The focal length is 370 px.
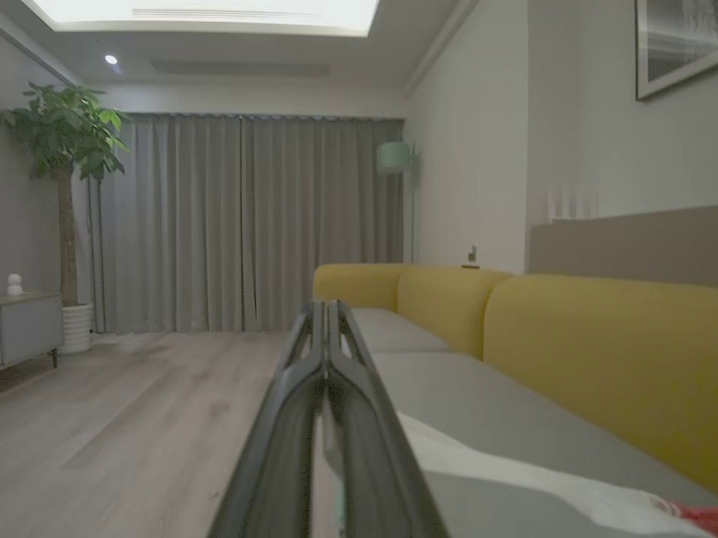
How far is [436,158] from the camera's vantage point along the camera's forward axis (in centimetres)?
287.9

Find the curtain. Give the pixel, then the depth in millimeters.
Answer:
(242, 223), 3384 millimeters

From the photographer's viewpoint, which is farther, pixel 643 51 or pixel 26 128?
pixel 26 128

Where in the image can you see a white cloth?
(519,468)

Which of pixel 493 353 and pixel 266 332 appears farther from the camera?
pixel 266 332

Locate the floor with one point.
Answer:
(109, 419)

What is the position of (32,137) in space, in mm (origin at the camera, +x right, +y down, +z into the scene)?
(-2157, -879, 2192)

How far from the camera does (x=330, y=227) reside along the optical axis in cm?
355.4

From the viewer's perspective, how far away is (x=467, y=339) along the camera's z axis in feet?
5.376

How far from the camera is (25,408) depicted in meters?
1.543

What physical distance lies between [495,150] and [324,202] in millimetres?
1832

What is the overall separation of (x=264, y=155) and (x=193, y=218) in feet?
2.920

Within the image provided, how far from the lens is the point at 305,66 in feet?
10.333

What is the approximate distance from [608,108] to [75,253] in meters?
3.389

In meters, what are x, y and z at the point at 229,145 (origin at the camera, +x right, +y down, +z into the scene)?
(-1.213, -1.159, 3.346)

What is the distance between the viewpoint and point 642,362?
2.760 ft

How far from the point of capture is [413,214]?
3.378 metres

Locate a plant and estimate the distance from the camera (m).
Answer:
(63,141), 2.294 m

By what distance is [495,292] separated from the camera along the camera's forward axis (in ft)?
4.904

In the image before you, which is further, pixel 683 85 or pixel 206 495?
pixel 683 85

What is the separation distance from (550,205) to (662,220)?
589 mm
